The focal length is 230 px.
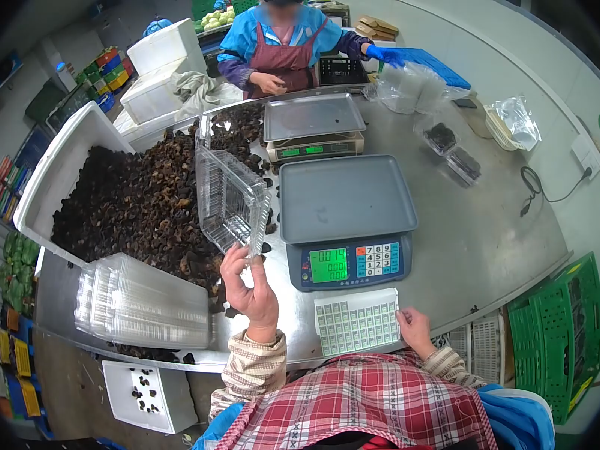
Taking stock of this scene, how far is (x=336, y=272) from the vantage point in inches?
22.42

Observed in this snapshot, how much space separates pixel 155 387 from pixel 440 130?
219.4cm

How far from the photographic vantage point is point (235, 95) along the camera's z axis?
5.190 feet

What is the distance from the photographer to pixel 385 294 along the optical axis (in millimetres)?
530

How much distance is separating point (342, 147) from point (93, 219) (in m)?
1.017

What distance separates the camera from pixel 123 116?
1782 mm

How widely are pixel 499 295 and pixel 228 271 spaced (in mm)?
821

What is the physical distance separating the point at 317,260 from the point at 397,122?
2.581 feet

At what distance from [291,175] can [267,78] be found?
42.7cm

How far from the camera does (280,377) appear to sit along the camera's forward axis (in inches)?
14.18

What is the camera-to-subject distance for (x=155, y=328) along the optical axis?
0.369 metres

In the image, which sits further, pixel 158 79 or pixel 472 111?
pixel 158 79

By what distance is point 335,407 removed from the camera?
18.4 centimetres

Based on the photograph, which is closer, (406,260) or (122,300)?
(122,300)

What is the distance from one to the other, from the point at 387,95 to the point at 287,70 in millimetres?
459

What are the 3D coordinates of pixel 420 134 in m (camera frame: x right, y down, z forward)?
(0.481, -0.359, 0.778)

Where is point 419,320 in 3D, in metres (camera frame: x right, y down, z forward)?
(0.286, 0.228, 0.464)

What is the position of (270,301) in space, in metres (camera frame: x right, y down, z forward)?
(-0.044, 0.112, 0.323)

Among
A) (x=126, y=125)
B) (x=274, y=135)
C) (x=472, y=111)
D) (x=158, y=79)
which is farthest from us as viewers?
(x=126, y=125)

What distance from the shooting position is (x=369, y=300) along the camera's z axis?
1.742 feet

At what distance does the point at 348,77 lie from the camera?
1881 mm

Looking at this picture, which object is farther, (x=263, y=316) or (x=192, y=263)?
(x=192, y=263)

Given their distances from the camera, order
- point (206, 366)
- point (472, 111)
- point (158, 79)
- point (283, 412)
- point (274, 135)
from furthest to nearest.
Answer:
point (158, 79), point (472, 111), point (274, 135), point (206, 366), point (283, 412)
